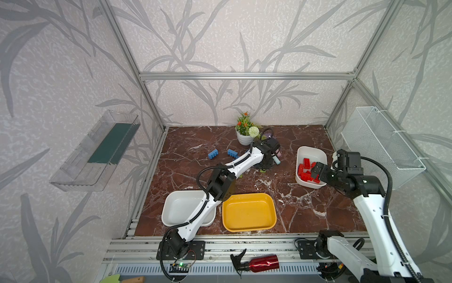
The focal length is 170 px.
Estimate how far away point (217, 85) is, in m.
1.03
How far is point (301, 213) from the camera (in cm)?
85.6
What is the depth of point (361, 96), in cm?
89.7
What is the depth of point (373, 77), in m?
0.86
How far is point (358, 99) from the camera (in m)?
0.97
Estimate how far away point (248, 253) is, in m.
0.75
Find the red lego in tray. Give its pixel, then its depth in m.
(306, 164), 1.004 m
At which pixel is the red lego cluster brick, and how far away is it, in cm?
(301, 166), 103.5 cm
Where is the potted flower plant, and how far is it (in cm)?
(245, 129), 102.0 cm
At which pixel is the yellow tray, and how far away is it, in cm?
(247, 211), 84.6 cm
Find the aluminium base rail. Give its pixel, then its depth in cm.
(219, 249), 76.4 cm
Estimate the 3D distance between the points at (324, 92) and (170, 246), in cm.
113.4
